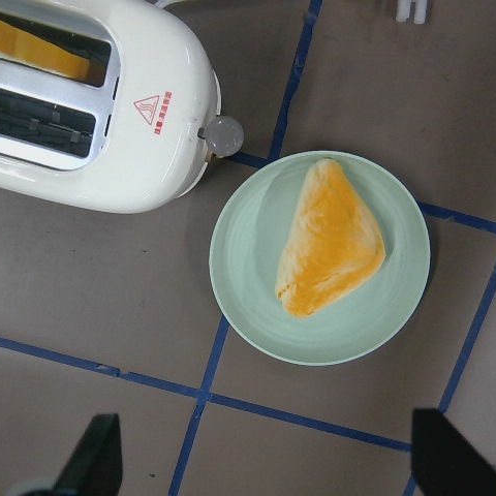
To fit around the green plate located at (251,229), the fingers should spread 19.8 centimetres.
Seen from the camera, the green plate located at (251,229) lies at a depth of 44.4 centimetres.
